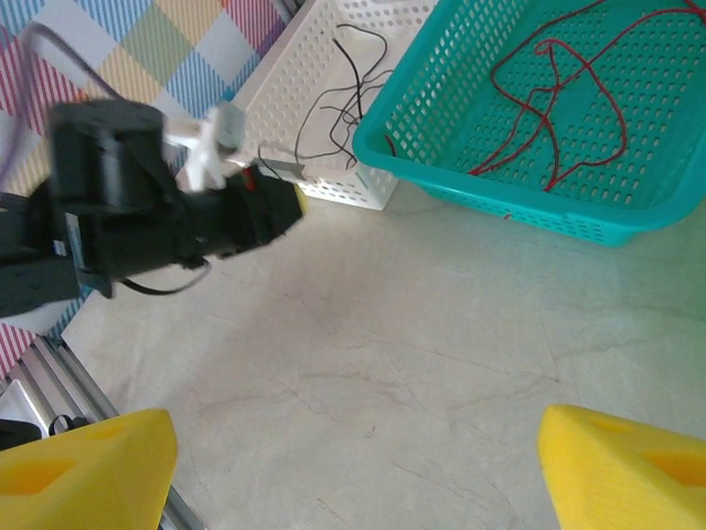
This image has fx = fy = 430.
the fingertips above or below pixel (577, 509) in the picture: above
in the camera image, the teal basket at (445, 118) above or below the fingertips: above
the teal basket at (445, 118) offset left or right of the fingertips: 9.8 cm right
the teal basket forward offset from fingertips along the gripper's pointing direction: 40.6 cm
